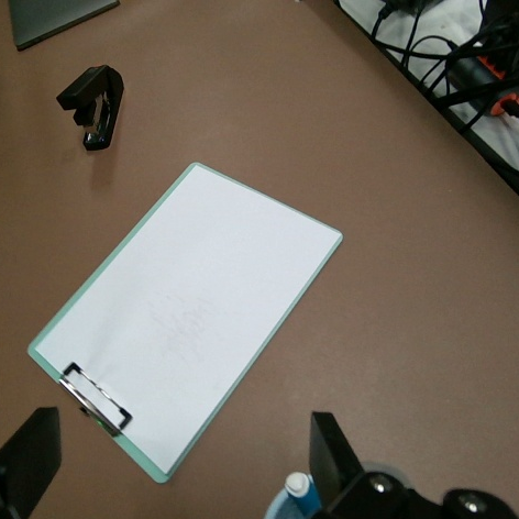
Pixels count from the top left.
Question: Do you know how wide the clipboard is in mm?
Answer: Maybe 306 mm.

Question: Which lies at the greater depth: the clipboard or the blue marker?
Answer: I think the clipboard.

Question: Say how far the clipboard near [159, 335] is from the blue marker near [300, 488]. I need it in mm.
Answer: Around 233 mm, point to point.

